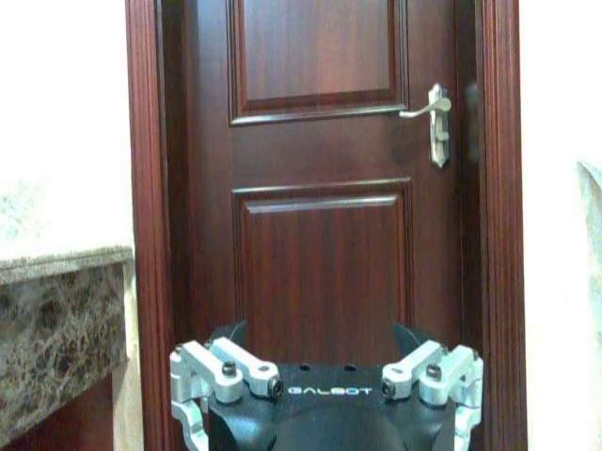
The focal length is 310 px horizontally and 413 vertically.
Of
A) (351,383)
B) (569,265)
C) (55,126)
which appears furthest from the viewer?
(55,126)

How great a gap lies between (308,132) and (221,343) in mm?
624

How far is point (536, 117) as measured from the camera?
60.5 cm

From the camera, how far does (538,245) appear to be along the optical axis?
1.973 feet

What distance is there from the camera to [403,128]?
719mm

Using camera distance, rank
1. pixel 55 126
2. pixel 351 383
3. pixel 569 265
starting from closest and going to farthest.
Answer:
pixel 351 383
pixel 569 265
pixel 55 126

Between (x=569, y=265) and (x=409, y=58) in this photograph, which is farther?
(x=409, y=58)

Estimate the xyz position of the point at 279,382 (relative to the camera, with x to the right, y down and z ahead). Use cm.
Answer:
(-1.0, 4.9, 13.1)

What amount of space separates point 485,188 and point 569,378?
32.1 cm

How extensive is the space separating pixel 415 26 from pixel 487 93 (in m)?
0.217

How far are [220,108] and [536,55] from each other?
2.254 ft

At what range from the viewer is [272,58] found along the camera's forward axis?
740mm

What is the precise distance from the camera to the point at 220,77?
74.8 cm

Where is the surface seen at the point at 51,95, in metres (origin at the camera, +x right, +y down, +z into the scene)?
(-0.572, -0.229, 0.691)

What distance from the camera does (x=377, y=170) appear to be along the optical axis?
723mm

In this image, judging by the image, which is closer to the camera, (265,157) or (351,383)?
(351,383)

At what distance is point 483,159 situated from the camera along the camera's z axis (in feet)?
2.016

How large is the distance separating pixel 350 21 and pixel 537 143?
449 millimetres

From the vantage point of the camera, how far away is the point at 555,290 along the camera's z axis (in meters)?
0.598

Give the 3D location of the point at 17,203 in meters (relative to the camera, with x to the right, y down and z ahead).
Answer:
(-0.630, -0.044, 0.672)

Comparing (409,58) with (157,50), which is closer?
(157,50)

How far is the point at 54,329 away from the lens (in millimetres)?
487

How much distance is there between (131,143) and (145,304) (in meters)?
0.262
